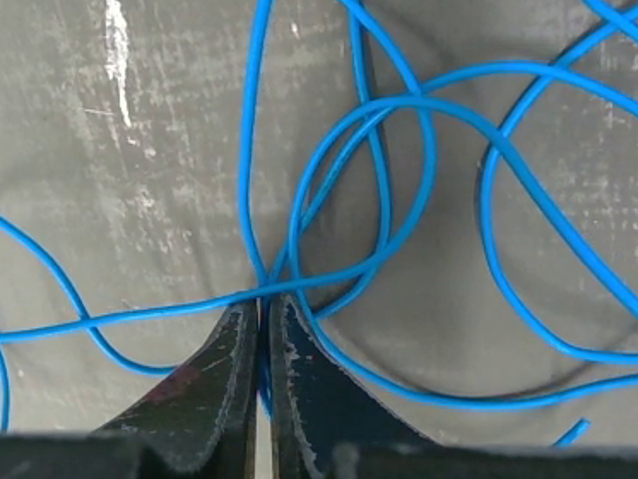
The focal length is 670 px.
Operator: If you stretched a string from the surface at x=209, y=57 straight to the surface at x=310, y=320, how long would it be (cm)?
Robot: 6 cm.
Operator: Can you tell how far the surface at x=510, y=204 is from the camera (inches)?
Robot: 5 in.
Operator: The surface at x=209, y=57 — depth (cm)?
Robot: 13 cm.
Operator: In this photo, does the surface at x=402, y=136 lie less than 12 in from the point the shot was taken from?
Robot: Yes.
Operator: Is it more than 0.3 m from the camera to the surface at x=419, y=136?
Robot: No.
